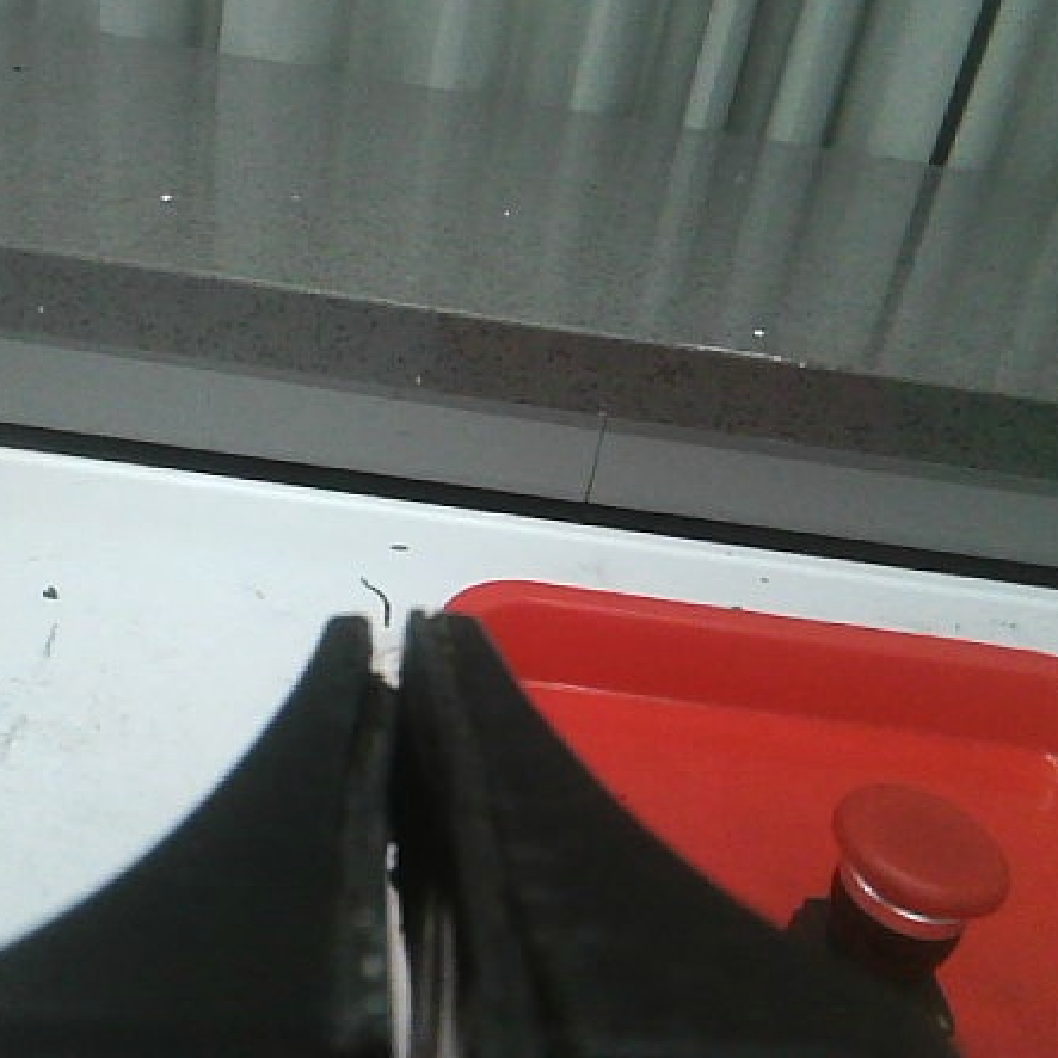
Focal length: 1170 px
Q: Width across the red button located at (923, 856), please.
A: 35 mm
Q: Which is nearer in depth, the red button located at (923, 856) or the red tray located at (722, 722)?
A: the red button
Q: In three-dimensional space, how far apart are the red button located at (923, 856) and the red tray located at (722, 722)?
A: 164 mm
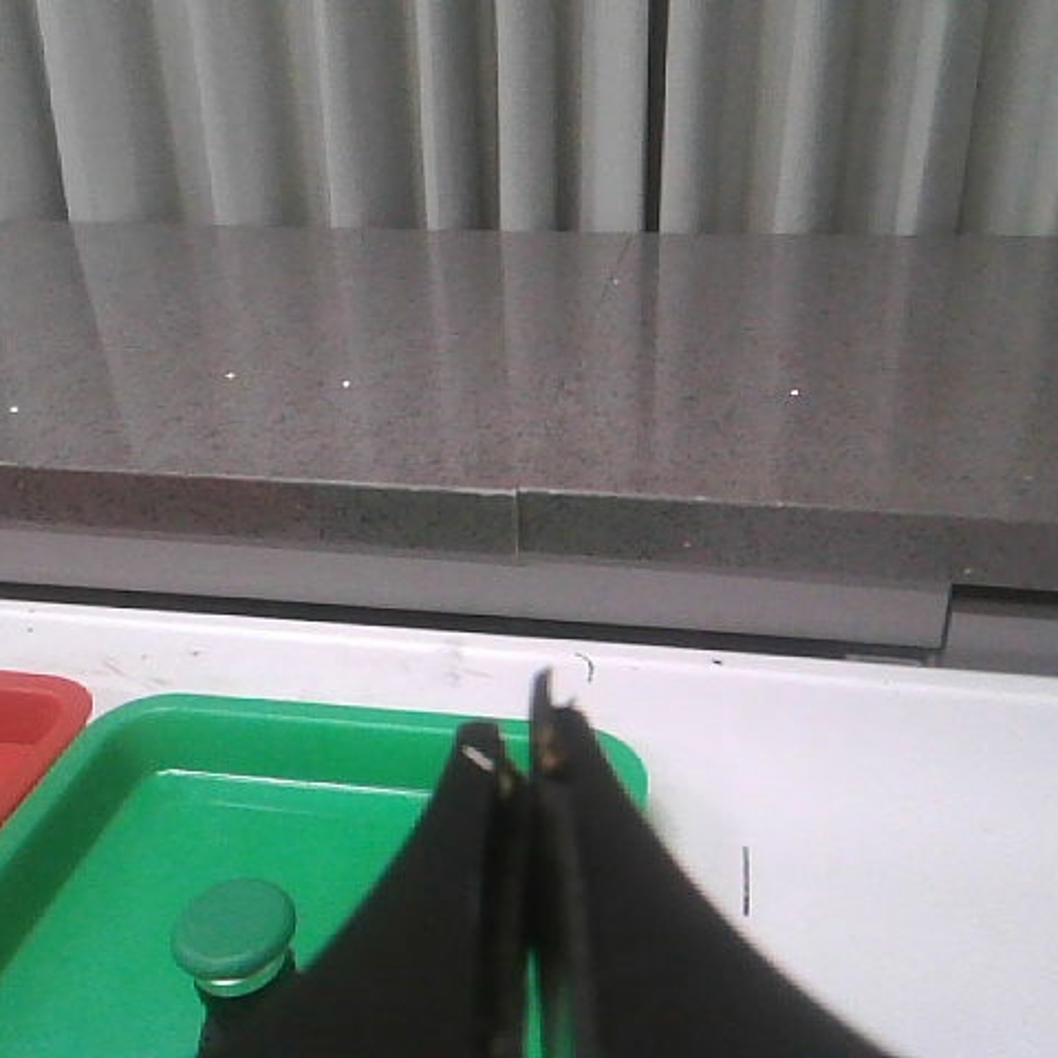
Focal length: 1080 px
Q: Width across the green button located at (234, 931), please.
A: 36 mm
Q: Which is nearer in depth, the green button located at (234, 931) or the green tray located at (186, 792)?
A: the green button
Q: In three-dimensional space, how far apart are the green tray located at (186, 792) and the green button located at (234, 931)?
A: 180 mm
